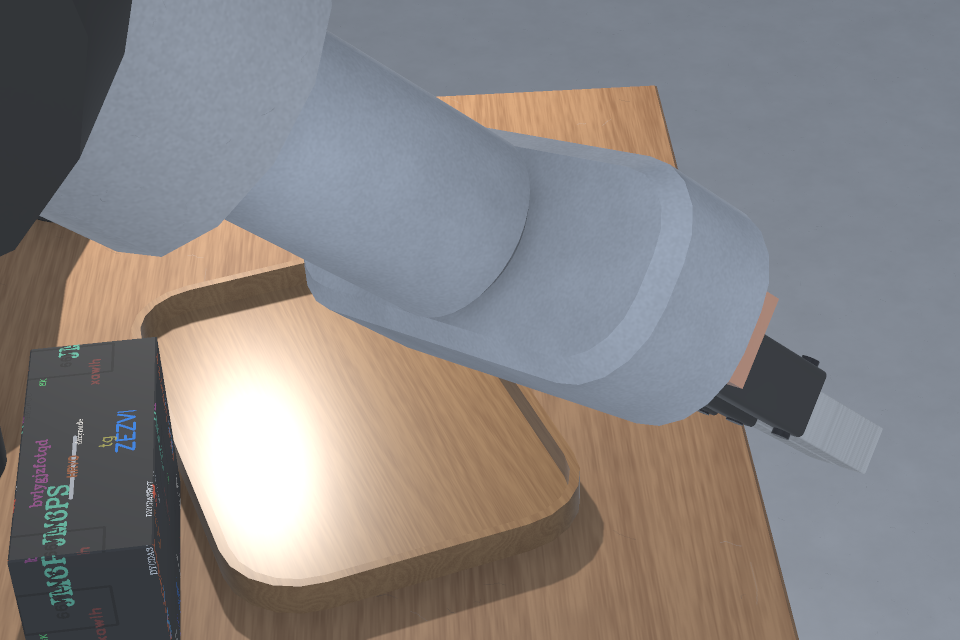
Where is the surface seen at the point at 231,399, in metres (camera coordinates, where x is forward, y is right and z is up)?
(1.079, -0.141, -0.045)

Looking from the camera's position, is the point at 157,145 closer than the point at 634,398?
Yes

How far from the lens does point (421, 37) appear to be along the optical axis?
2775mm

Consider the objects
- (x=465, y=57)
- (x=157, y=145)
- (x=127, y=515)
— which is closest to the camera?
(x=157, y=145)

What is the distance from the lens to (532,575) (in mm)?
957

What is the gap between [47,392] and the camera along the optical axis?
36.70 inches

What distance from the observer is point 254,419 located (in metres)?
1.063

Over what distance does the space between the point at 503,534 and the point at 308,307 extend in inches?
9.93

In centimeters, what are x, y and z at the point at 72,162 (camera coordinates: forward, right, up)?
(28.5, -6.1, 2.4)

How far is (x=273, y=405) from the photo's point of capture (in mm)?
1073

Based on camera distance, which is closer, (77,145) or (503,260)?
(77,145)

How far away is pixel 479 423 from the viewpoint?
3.458 feet

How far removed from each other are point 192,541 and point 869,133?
1697mm

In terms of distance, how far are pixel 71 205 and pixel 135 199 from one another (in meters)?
0.012

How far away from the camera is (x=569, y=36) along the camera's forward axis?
2762mm

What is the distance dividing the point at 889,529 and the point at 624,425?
2.945 ft

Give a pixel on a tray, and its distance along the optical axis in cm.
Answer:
[345,447], 104.1 cm

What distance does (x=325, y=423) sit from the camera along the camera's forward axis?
1.058 m
